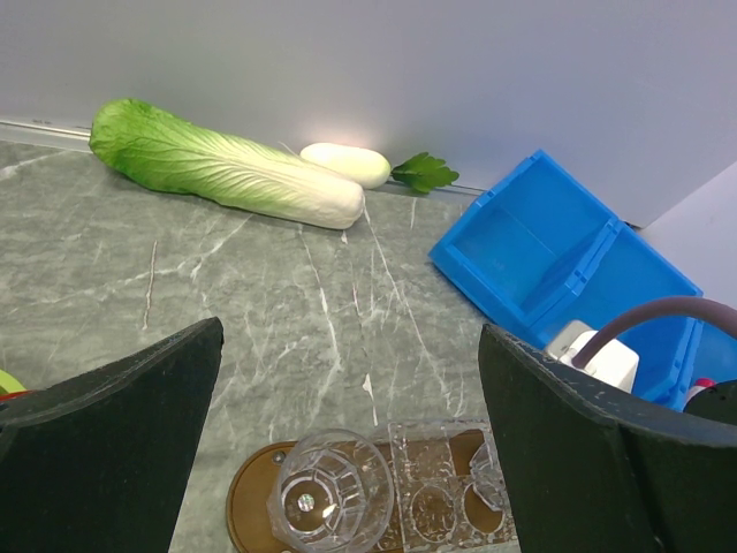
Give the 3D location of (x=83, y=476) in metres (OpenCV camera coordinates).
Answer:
(-0.050, 0.034, 0.078)

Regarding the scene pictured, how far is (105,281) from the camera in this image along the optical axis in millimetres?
443

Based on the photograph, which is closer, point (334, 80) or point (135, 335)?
point (135, 335)

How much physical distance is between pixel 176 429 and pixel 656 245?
3.165 feet

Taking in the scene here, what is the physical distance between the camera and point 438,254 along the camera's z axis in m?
0.57

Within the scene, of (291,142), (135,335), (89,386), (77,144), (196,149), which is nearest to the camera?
(89,386)

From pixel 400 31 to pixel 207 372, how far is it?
1.560 feet

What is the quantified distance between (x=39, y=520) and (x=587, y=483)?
88mm

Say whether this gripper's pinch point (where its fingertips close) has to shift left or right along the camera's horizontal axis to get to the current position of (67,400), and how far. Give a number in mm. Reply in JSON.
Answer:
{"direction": "left", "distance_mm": 49}

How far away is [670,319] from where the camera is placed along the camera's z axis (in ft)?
2.00

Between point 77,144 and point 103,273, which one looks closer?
point 103,273

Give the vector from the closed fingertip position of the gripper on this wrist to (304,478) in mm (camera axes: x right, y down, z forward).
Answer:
(-47, 152, 234)

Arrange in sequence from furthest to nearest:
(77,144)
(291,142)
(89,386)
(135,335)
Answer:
(291,142)
(77,144)
(135,335)
(89,386)

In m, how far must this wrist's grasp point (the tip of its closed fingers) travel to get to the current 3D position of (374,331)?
0.38

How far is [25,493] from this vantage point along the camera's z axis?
0.214ft

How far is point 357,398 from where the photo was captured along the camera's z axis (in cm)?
47.4

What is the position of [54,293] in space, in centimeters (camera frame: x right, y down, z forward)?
(-29.4, 1.3, 42.0)

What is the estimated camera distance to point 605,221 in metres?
0.64

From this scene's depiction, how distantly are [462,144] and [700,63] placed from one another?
0.32 meters

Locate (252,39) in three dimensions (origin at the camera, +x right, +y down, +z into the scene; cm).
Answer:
(-12.2, -25.6, 47.9)

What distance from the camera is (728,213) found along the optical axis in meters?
0.75

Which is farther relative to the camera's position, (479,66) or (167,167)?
(479,66)

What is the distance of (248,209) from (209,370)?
1.382ft

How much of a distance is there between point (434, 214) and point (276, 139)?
249 mm

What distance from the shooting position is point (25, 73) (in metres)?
0.47

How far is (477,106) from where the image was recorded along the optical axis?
596 mm

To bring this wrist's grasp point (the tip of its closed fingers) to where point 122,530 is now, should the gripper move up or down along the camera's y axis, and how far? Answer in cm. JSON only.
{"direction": "down", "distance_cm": 3.3}
